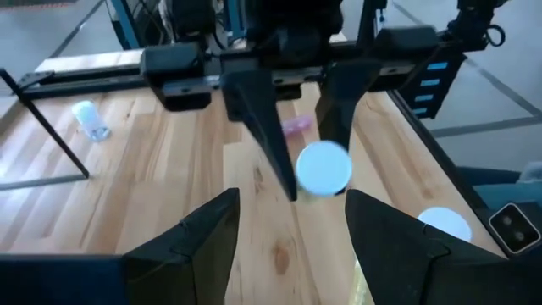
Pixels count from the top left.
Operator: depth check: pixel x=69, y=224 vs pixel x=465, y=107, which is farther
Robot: pixel x=465, y=107
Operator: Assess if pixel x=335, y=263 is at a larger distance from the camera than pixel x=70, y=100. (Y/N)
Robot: N
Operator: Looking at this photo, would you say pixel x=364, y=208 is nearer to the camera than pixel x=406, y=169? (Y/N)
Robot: Y
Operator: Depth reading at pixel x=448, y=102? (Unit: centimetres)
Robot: 182.8 cm
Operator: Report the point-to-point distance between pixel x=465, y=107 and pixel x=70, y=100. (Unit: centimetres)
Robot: 209.2 cm
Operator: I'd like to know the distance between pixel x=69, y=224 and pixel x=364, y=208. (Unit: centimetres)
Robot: 40.4 cm
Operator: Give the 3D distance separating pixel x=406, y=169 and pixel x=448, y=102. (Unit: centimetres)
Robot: 178.2 cm
